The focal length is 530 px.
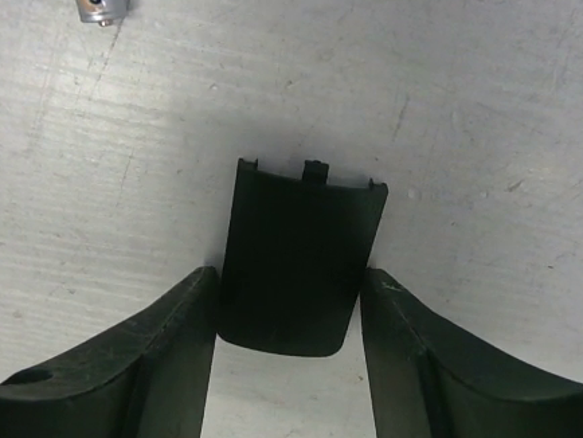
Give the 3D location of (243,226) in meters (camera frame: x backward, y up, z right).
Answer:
(-0.135, -0.002, -0.012)

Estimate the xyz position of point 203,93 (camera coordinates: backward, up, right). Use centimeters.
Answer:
(-12.5, 3.0, -2.1)

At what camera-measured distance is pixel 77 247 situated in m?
0.147

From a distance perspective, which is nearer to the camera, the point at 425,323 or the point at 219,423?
the point at 425,323

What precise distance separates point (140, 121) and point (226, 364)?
0.081m

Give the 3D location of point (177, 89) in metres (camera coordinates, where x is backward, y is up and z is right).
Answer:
(-0.125, 0.031, -0.027)

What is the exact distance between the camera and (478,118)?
0.127 meters

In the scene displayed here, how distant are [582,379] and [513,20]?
0.383 ft

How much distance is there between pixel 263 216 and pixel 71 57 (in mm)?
59

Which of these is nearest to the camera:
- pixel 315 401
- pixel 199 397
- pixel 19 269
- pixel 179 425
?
pixel 179 425

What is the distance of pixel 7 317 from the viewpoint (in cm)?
16.0

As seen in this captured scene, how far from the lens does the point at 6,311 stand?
15.9cm

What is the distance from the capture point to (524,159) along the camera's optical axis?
0.432ft

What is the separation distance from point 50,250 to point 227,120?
6.4cm

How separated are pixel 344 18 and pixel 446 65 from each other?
2.6cm

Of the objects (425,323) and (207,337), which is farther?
(207,337)

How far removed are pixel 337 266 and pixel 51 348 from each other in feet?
0.311

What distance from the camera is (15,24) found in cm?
11.9

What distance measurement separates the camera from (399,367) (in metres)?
0.091

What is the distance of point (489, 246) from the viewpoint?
5.68 inches

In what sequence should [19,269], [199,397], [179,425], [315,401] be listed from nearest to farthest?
[179,425]
[199,397]
[19,269]
[315,401]

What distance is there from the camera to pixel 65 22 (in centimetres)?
11.8

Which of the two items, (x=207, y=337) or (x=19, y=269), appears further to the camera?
(x=19, y=269)
